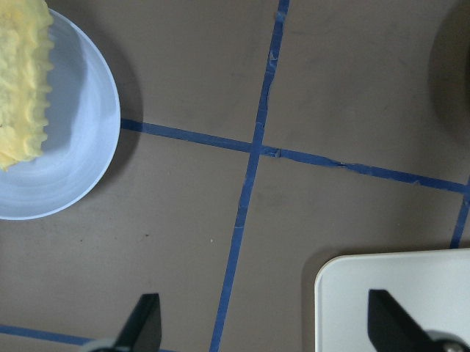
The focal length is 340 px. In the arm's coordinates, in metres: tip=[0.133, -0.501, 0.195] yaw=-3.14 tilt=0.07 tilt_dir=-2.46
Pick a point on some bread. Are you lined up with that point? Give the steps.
Bread: pixel (23, 80)
Going straight down, the gripper lands at: (238, 218)
Offset right in the image ≈ -0.179 m
Offset up in the image ≈ 0.132 m
Image right, in the arm's axes = (cos(yaw), sin(yaw)) = (cos(-3.14), sin(-3.14)) = (-1.000, -0.002)
Image up, in the arm's axes = (-sin(yaw), cos(yaw)) = (0.002, -1.000)
Move = offset right · image right + offset up · image up = -0.179 · (-1.000, -0.002) + 0.132 · (0.002, -1.000) = (0.179, -0.132) m
Target = tip + move = (0.133, -0.501) + (0.179, -0.132) = (0.312, -0.633) m
Length of the move = √(0.179² + (-0.132)²) = 0.222 m
Lined up (within 0.02 m)? 0.222 ≥ 0.02, so no
